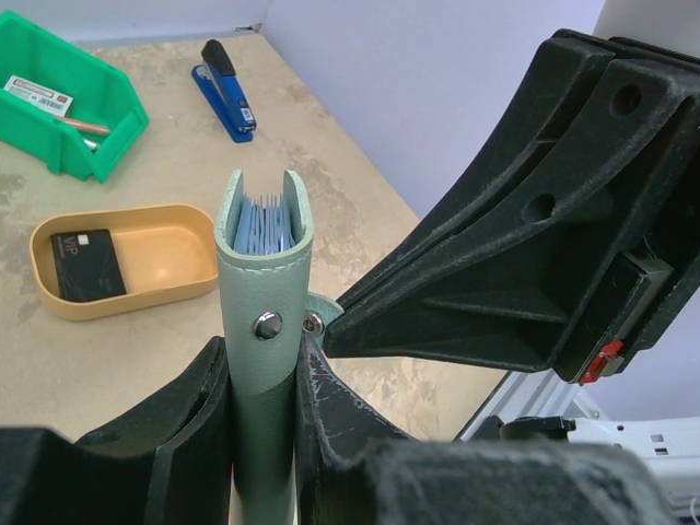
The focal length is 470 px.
Query: Quick one: is the black credit card @ (89,276) under 0.02 metres wide?
Result: no
Query: From where this photo was taken, how far away is the black credit card @ (89,276), in meters?
Result: 0.46 metres
Query: How far does the camera sit from the tan oval tray @ (160,234), in meters?
Result: 0.54 metres
